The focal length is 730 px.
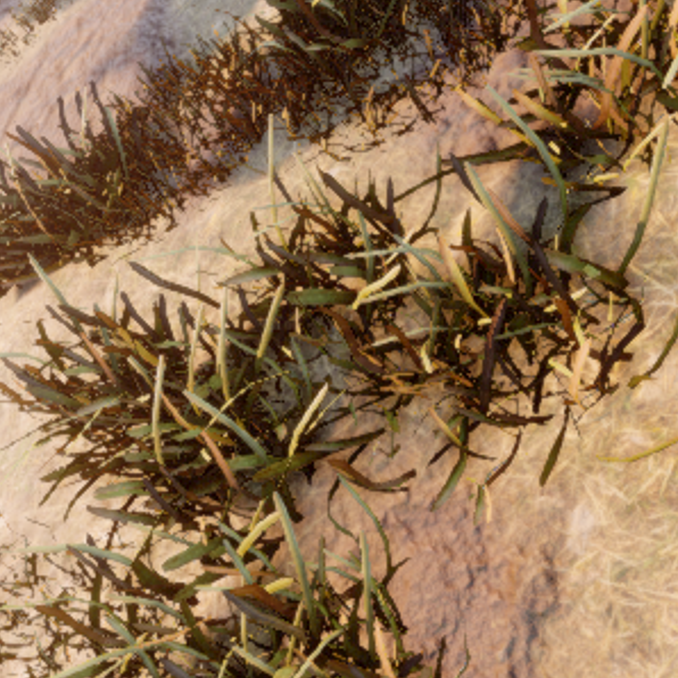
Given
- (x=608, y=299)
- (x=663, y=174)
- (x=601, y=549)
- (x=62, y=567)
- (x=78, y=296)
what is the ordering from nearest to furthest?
(x=601, y=549)
(x=608, y=299)
(x=663, y=174)
(x=62, y=567)
(x=78, y=296)

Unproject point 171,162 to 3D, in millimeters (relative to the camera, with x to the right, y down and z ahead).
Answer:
(-1645, -1777, 7943)

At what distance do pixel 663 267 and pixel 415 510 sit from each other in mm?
2128

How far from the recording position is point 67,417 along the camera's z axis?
6559 mm

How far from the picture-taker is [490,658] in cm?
371

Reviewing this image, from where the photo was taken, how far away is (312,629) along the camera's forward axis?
3947mm

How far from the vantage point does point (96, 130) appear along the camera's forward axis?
9.86m

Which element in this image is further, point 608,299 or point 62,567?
point 62,567

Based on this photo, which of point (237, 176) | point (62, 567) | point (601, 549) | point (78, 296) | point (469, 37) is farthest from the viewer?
point (78, 296)

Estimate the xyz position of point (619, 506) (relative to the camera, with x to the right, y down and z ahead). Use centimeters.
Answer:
(152, 91, 370)

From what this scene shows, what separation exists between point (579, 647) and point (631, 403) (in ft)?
4.47

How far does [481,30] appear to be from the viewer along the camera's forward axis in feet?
19.7

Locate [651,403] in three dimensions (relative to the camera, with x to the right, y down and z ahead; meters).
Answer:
(1.76, 0.37, 3.86)

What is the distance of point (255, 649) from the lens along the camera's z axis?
182 inches

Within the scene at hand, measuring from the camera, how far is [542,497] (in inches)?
157

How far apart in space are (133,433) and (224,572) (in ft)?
4.48

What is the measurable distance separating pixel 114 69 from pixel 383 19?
5212 millimetres

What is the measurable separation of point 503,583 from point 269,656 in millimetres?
1621

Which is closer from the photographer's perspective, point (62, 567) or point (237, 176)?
point (62, 567)

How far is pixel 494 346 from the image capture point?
4.00 m

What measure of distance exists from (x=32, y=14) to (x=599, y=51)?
11.8 meters

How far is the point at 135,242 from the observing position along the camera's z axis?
806cm

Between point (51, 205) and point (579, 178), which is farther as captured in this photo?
point (51, 205)
